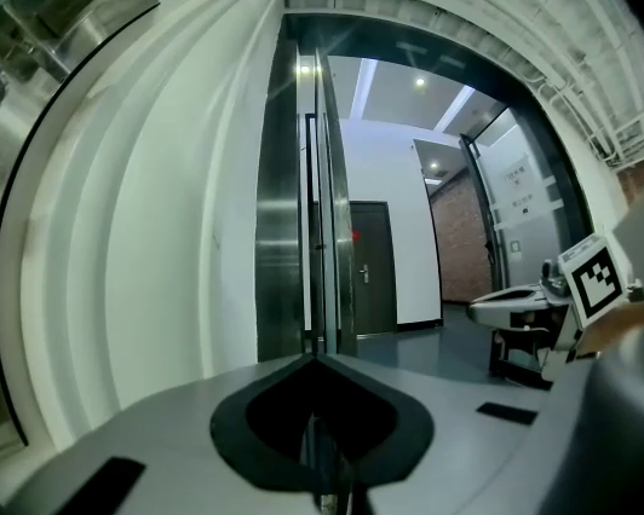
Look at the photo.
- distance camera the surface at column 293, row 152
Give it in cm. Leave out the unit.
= 36.3
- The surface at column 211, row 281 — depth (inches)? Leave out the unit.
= 5.3
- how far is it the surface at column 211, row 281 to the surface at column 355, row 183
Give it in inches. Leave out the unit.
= 139.3
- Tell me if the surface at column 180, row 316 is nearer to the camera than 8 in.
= yes
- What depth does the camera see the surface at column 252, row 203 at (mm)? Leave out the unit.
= 309
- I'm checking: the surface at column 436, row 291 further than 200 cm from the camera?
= yes
